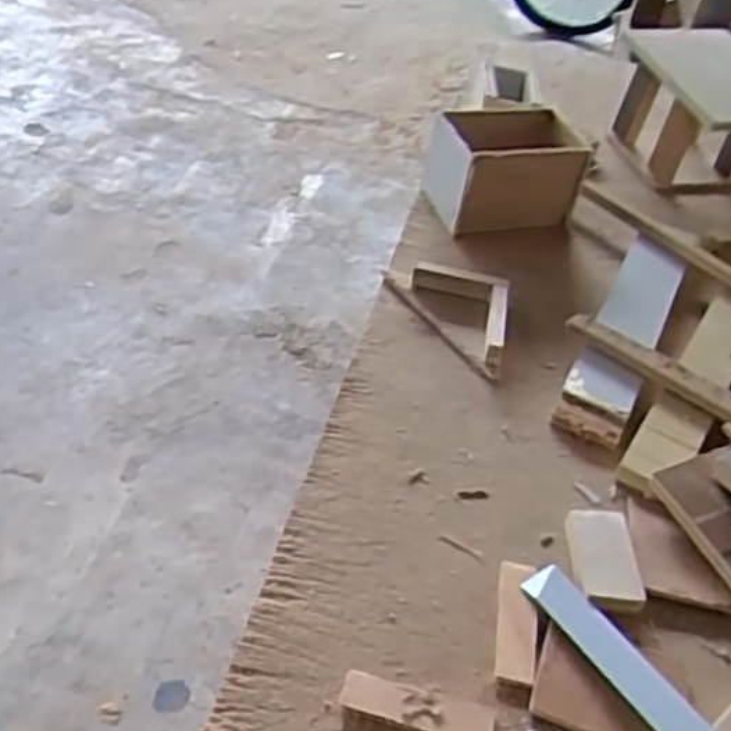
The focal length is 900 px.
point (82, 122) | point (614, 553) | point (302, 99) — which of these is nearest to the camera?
point (614, 553)

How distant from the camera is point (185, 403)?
65.19 inches

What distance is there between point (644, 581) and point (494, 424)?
0.141m

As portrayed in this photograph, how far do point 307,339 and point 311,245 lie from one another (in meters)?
0.362

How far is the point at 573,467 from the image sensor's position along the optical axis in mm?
568

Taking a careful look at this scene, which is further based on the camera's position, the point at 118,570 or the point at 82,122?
the point at 82,122

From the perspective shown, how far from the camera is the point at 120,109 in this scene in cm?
237.8

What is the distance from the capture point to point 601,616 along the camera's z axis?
1.560 ft

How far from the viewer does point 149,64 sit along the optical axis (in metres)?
2.584

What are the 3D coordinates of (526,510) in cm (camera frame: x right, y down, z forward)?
(9.5, 8.6, 53.5)

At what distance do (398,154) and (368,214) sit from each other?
336 millimetres

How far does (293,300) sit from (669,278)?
1.270 m

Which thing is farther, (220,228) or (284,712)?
(220,228)

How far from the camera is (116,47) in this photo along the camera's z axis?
2604mm

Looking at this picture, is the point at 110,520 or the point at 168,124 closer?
the point at 110,520

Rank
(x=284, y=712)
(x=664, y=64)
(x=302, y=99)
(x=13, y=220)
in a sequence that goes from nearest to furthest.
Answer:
(x=284, y=712) < (x=664, y=64) < (x=13, y=220) < (x=302, y=99)

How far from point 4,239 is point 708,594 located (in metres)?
1.765

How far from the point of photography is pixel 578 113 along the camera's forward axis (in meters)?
0.997

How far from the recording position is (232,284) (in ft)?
6.294

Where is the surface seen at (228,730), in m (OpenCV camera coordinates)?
(-0.064, 0.171, 0.415)

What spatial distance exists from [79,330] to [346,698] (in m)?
1.425

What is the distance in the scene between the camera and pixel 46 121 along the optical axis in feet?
7.495

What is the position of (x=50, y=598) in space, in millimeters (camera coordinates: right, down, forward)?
(-465, 343, 1311)
